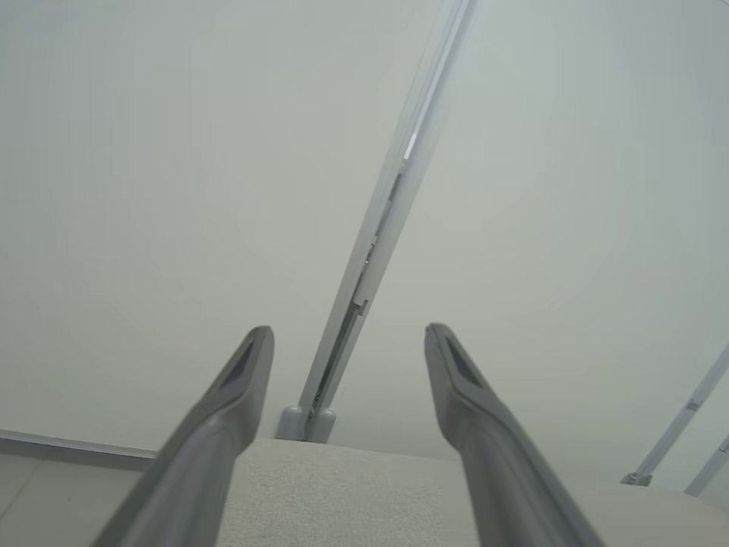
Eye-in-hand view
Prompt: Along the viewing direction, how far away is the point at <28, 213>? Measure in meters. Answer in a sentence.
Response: In camera coordinates, the point at <28, 213> has a depth of 0.526 m.

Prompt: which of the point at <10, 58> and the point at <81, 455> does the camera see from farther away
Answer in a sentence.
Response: Of the point at <10, 58> and the point at <81, 455>, the one sitting further away is the point at <81, 455>.

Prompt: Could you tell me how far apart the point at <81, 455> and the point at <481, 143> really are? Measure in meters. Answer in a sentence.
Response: The vector from the point at <81, 455> to the point at <481, 143> has a length of 0.970 m.

